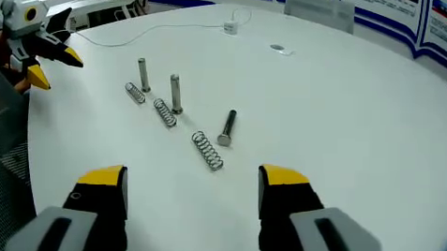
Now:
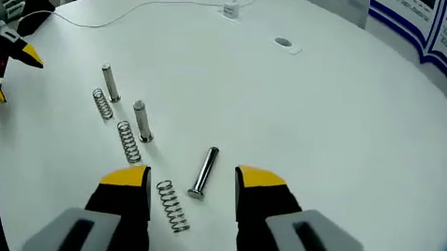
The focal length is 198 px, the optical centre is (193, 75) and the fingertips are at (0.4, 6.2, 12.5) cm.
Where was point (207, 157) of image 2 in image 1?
[228, 115]
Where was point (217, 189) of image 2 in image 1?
[240, 140]
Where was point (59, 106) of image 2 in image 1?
[93, 100]
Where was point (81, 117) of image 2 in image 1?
[115, 106]
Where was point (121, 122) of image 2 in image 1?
[157, 100]
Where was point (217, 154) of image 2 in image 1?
[236, 115]
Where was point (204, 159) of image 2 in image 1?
[226, 117]
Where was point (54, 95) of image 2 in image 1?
[89, 93]
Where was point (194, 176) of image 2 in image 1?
[220, 130]
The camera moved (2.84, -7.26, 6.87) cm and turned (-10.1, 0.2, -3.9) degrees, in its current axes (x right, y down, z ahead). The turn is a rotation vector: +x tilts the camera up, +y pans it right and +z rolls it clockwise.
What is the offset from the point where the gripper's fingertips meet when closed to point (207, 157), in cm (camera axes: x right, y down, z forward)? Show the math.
Match in image 1: (228, 115)
Lens distortion: small
Corrected for the turn = (228, 115) rotated by (10.1, -0.2, 3.9) degrees = (225, 82)
Shift in y = 82 - 157 = -75 px
Pixels from centre = 82 - 75 = 7 px
Depth = (focal length × move down - pixels from centre × move ahead) / shift = (198 × (-7.26) - 7 × 6.87) / (-75) = (-1437.48 - 48.09) / (-75) = -1485.57 / (-75) = 19.8 cm
Right of the camera ≈ 1.5 cm
Down from the camera ≈ 8.8 cm
Offset = (right, down, depth) - fingertips = (1.5, 8.8, 19.8) - (0.4, 6.2, 12.5) = (1.1, 2.6, 7.3) cm
If I closed now, would that point be between the fingertips? no
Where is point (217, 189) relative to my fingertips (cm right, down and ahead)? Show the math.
Match in image 1: (240, 140)
Lens distortion: too large to triangulate
Depth ≈ 17.3 cm
Right of the camera ≈ 2.4 cm
Down from the camera ≈ 11.4 cm
Offset = (right, down, depth) - fingertips = (2.4, 11.4, 17.3) - (0.4, 6.2, 12.5) = (2.0, 5.2, 4.8) cm
If I closed now, would that point be between the fingertips? no
